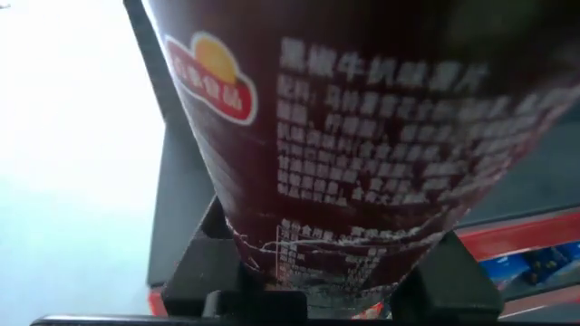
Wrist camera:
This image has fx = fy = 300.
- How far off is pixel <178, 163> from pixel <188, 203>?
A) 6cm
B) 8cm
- A)
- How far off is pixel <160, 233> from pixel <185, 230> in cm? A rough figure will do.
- 2cm
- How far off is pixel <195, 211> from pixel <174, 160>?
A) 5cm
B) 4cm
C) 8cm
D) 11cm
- C)
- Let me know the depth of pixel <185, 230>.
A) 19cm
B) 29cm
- B)
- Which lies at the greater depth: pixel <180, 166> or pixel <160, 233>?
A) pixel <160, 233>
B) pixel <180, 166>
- B)
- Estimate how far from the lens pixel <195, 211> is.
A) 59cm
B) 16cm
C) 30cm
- C)
